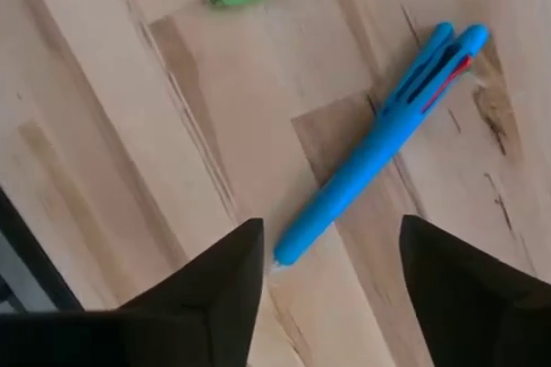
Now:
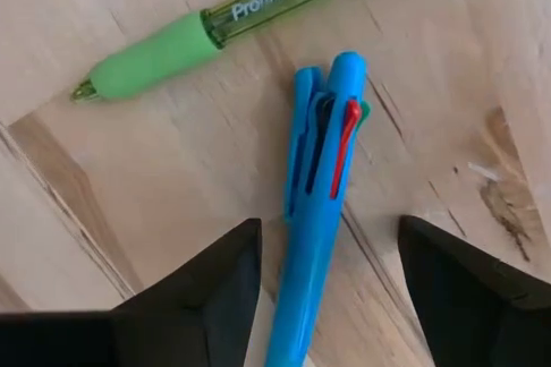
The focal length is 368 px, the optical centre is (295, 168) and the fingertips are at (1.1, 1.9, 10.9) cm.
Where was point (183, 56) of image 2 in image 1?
out of view
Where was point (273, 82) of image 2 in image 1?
[336, 6]
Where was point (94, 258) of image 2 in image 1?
[190, 131]
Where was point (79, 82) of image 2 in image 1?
out of view
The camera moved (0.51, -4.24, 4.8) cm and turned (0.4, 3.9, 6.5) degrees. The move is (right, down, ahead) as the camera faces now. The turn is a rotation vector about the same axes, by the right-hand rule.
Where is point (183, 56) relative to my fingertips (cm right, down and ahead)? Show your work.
Same point in image 1: out of view, so can't triangulate
Depth: about 9.2 cm
Right of the camera = (x - centre x) * depth / focal length = (183 - 295) * 9.2 / 368 = -2.8 cm
Down from the camera = (y - centre y) * depth / focal length = (56 - 168) * 9.2 / 368 = -2.8 cm
From the fingertips = (right, down, depth) - fingertips = (-2.8, -2.8, 9.2) - (1.1, 1.9, 10.9) = (-3.9, -4.7, -1.7) cm
If I closed now, would that point be between the fingertips? no
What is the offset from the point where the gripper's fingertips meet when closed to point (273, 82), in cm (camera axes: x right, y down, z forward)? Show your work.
Same point in image 1: (336, 6)
Lens distortion: small
Without the rotation = (336, 6) rotated by (-0.4, -3.9, -6.5) degrees = (292, 7)
Parallax in y = 7 - 82 = -75 px
Pixels from centre = 7 - 168 = -161 px
Depth = (focal length * move down - pixels from centre * move ahead) / parallax = (368 * (-4.24) - (-161) * 4.8) / (-75) = (-1560.32 - (-772.8)) / (-75) = -787.52 / (-75) = 10.5 cm
Right of the camera = (x - centre x) * depth / focal length = (273 - 295) * 10.5 / 368 = -0.6 cm
Down from the camera = (y - centre y) * depth / focal length = (82 - 168) * 10.5 / 368 = -2.5 cm
From the fingertips = (right, down, depth) - fingertips = (-0.6, -2.5, 10.5) - (1.1, 1.9, 10.9) = (-1.7, -4.4, -0.4) cm
If I closed now, would that point be between the fingertips? no
